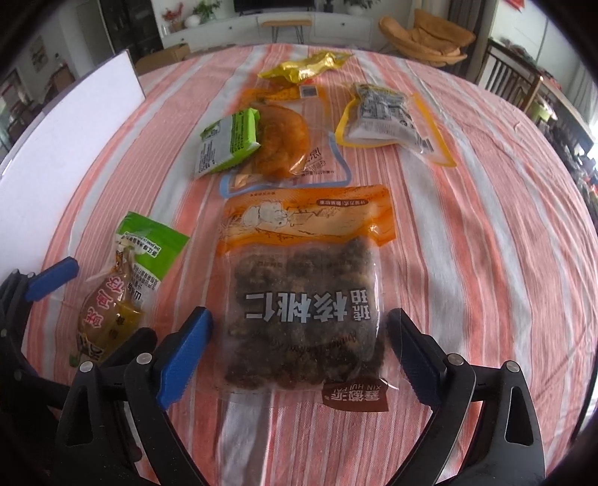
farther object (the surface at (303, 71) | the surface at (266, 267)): the surface at (303, 71)
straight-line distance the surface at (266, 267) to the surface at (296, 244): 0.020 meters
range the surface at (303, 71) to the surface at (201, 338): 0.276 meters
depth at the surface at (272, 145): 0.145 meters
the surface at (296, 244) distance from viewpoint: 0.122 meters
